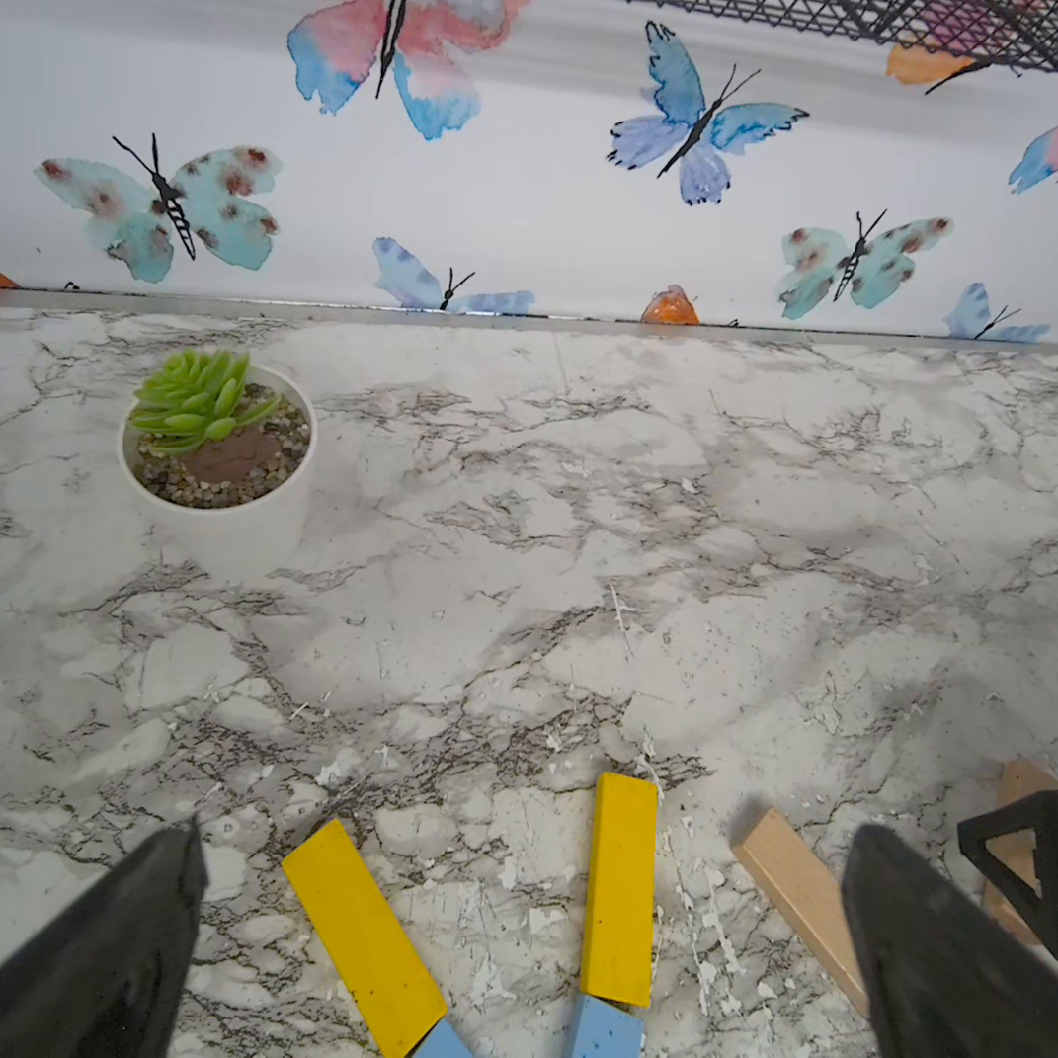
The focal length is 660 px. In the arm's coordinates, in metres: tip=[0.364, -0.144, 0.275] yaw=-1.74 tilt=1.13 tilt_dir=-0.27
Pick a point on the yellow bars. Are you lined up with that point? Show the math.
Yellow bars: at (361, 932)
Where the gripper would land, going straight down: (392, 963)
Gap right in the image ≈ -0.015 m
Gap up in the image ≈ 0.011 m
Image right, in the arm's axes = (cos(yaw), sin(yaw)) = (cos(-1.74), sin(-1.74)) = (-0.168, -0.986)
Image up, in the arm's axes = (-sin(yaw), cos(yaw)) = (0.986, -0.168)
Move = gap right × image right + gap up × image up = -0.015 × (-0.168, -0.986) + 0.011 × (0.986, -0.168) = (0.013, 0.013) m
Target = tip + move = (0.364, -0.144) + (0.013, 0.013) = (0.377, -0.131) m
Length of the move = √(0.013² + 0.013²) = 0.018 m
Lined up (within 0.02 m)? 0.018 < 0.02, so yes
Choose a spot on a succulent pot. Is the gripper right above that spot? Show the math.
Succulent pot: at (220, 458)
Where the gripper would land, going straight down: (392, 963)
Gap right in the image ≈ -0.108 m
Gap up in the image ≈ 0.186 m
Image right, in the arm's axes = (cos(yaw), sin(yaw)) = (cos(-1.74), sin(-1.74)) = (-0.168, -0.986)
Image up, in the arm's axes = (-sin(yaw), cos(yaw)) = (0.986, -0.168)
Move = gap right × image right + gap up × image up = -0.108 × (-0.168, -0.986) + 0.186 × (0.986, -0.168) = (0.202, 0.075) m
Target = tip + move = (0.364, -0.144) + (0.202, 0.075) = (0.566, -0.069) m
Length of the move = √(0.202² + 0.075²) = 0.215 m
Lined up (within 0.02 m)? 0.215 ≥ 0.02, so no
